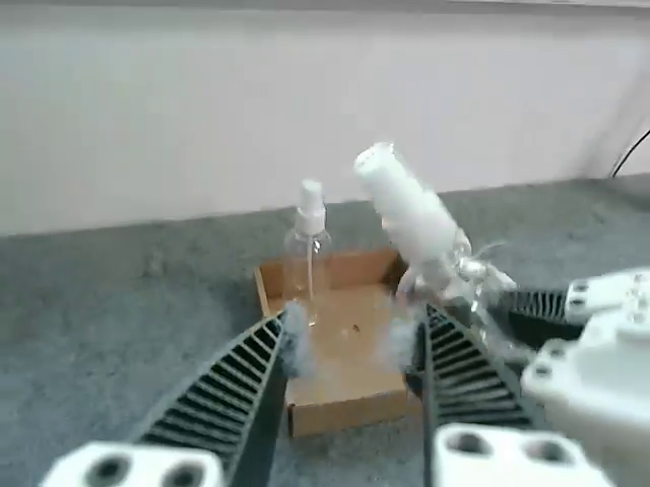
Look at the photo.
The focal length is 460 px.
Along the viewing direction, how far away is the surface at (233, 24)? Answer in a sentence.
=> From the viewpoint of this photo, the surface at (233, 24) is 49.8 cm away.
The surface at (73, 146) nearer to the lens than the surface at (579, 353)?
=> no
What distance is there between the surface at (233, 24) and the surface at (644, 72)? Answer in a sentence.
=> The vector from the surface at (233, 24) to the surface at (644, 72) has a length of 61.4 cm.
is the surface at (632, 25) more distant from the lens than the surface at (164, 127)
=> yes
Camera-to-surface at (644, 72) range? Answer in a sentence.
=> The z-distance from the camera to the surface at (644, 72) is 69.0 cm.
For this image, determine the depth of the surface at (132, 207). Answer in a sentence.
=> The surface at (132, 207) has a depth from the camera of 60.0 cm.
